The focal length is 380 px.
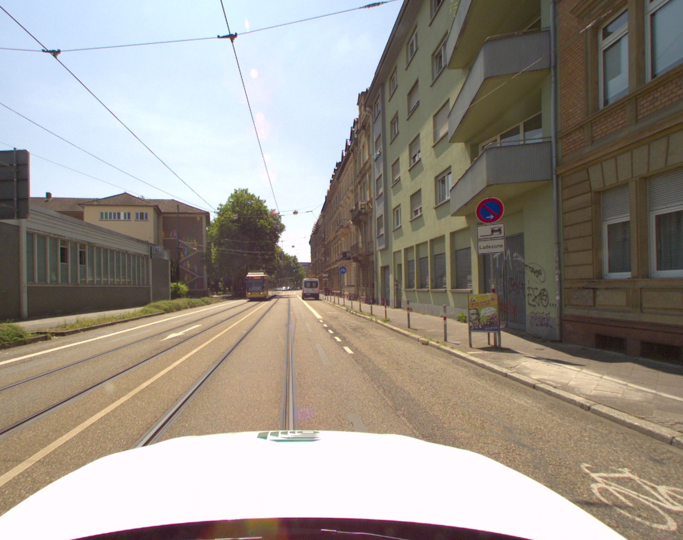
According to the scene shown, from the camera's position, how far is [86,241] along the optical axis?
2299 cm

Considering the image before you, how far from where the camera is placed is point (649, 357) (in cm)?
804

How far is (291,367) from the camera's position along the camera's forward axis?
7063 mm

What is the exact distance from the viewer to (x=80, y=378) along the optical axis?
5793 millimetres

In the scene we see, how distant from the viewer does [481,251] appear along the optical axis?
9.63m

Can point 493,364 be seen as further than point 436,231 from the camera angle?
No

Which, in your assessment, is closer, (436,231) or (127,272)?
(436,231)

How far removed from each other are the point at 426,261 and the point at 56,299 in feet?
67.2

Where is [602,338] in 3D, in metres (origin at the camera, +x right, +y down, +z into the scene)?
(5.46, 1.47, 9.10)

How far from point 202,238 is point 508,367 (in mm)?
60160

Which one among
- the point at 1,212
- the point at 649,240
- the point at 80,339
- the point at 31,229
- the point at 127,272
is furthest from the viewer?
the point at 127,272

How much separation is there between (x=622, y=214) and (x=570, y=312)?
2377 millimetres

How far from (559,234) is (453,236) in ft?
21.0

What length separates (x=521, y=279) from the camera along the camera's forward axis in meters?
12.2

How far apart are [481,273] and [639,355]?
6.43m

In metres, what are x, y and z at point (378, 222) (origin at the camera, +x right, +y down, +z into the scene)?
(2.35, -3.31, 28.38)

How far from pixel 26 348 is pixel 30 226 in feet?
38.4

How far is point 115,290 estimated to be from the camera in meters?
26.8

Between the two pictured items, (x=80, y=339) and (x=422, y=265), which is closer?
(x=80, y=339)

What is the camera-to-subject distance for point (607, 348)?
29.8 feet

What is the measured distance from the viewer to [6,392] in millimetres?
4996

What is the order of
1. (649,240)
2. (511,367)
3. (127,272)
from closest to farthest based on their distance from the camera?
(511,367)
(649,240)
(127,272)

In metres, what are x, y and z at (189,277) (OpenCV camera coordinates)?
(-25.43, 1.13, 60.01)
